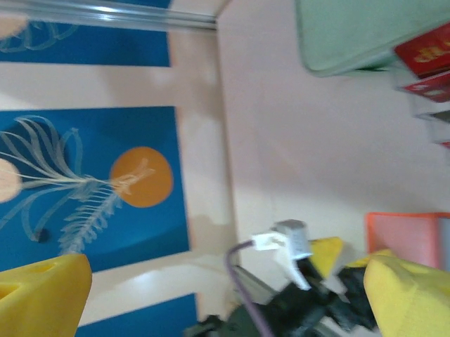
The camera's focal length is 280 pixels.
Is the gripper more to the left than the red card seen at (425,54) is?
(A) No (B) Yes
(B) Yes
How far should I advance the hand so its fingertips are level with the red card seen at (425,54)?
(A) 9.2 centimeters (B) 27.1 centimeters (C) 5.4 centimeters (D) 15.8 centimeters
(D) 15.8 centimeters
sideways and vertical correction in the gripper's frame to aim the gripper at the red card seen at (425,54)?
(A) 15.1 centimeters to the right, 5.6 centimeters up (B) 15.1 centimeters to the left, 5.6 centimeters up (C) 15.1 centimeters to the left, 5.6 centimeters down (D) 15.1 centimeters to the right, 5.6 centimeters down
(A) 15.1 centimeters to the right, 5.6 centimeters up
